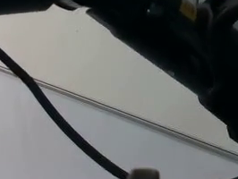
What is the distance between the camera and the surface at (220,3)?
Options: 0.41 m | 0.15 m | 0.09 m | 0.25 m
0.41 m
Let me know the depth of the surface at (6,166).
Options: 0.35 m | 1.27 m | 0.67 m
0.67 m
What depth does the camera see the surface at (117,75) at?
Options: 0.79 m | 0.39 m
0.79 m
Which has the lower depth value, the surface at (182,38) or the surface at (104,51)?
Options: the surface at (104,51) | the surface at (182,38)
the surface at (182,38)
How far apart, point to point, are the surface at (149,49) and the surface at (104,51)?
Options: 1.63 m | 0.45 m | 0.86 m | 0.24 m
0.45 m
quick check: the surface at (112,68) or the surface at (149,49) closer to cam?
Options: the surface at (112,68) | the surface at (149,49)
the surface at (149,49)
